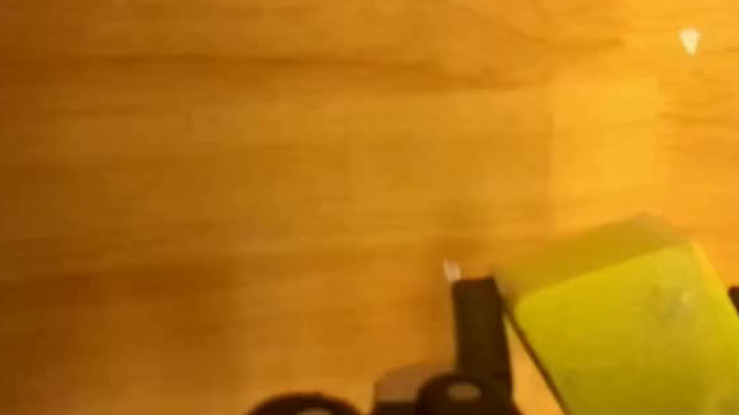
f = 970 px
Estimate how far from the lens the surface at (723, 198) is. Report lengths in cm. 26.2
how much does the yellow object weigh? can't tell from a photo
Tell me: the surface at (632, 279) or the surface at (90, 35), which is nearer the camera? surface at (632, 279)
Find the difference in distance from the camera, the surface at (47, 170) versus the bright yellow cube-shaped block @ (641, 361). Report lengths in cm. 6.8
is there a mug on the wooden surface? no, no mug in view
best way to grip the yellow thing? grip opposite sides, gentle force
